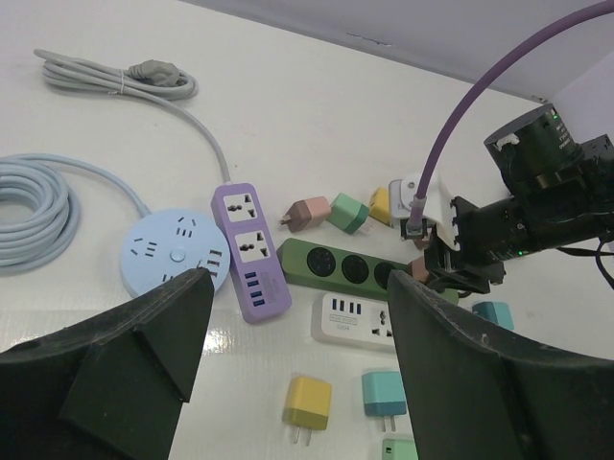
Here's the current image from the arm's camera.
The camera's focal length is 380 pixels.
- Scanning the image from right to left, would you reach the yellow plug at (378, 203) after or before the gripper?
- before
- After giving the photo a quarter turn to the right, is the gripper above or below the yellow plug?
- above
